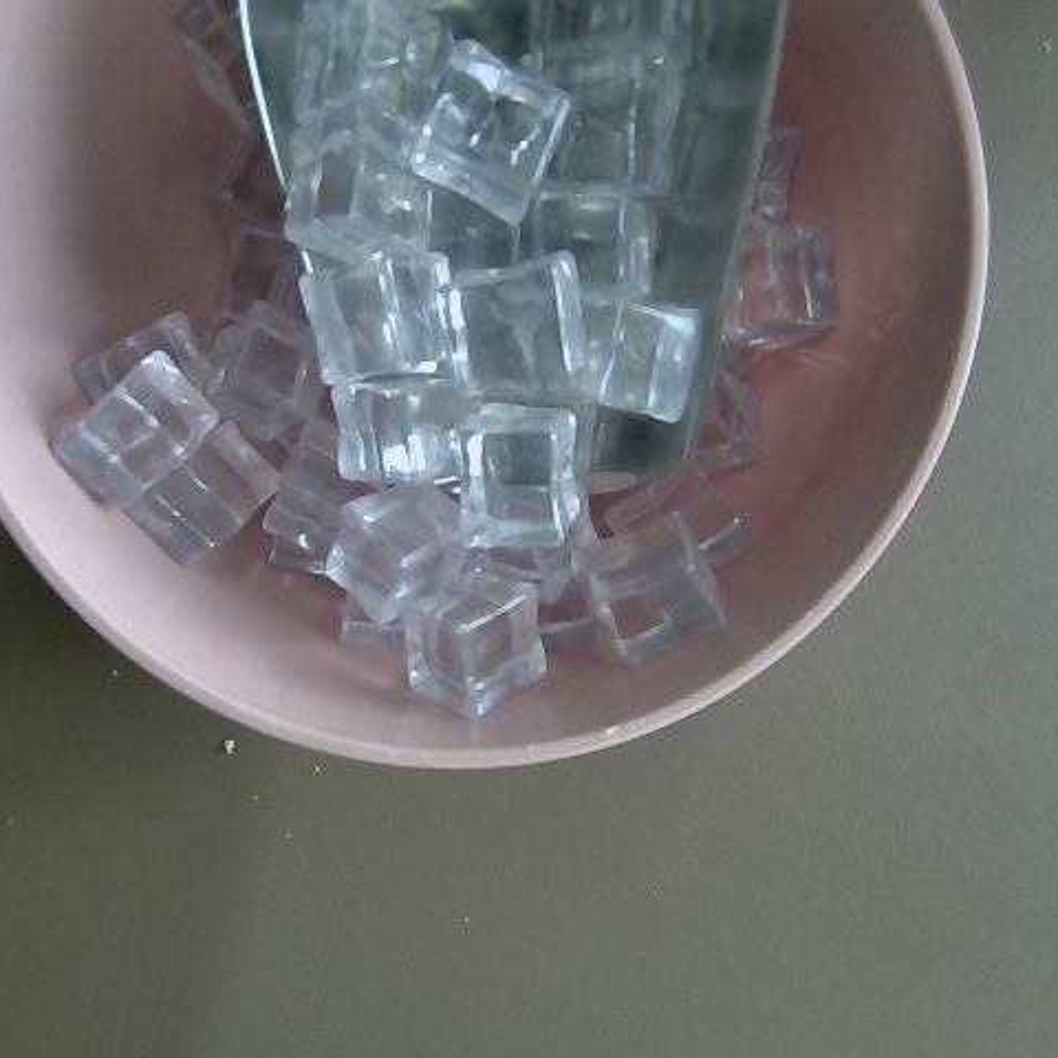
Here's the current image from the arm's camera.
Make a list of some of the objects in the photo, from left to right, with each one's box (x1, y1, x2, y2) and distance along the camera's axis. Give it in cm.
1. clear plastic ice cube: [53, 353, 218, 507], 21.6 cm
2. clear plastic ice cube: [73, 311, 203, 403], 23.7 cm
3. clear plastic ice cube: [128, 421, 280, 564], 22.5 cm
4. clear plastic ice cube: [209, 302, 322, 441], 22.8 cm
5. clear plastic ice cube: [262, 419, 373, 573], 22.8 cm
6. clear plastic ice cube: [284, 128, 432, 262], 19.7 cm
7. clear plastic ice cube: [300, 251, 454, 384], 19.7 cm
8. clear plastic ice cube: [326, 483, 465, 624], 20.6 cm
9. clear plastic ice cube: [333, 375, 467, 483], 20.4 cm
10. clear plastic ice cube: [403, 573, 547, 719], 20.6 cm
11. clear plastic ice cube: [410, 40, 569, 223], 18.8 cm
12. clear plastic ice cube: [450, 253, 591, 401], 19.4 cm
13. clear plastic ice cube: [456, 403, 586, 549], 20.1 cm
14. clear plastic ice cube: [527, 192, 655, 298], 20.2 cm
15. clear plastic ice cube: [586, 514, 725, 663], 21.4 cm
16. clear plastic ice cube: [586, 300, 705, 423], 19.6 cm
17. clear plastic ice cube: [604, 465, 758, 569], 22.6 cm
18. clear plastic ice cube: [694, 370, 763, 474], 24.6 cm
19. clear plastic ice cube: [725, 225, 838, 350], 23.2 cm

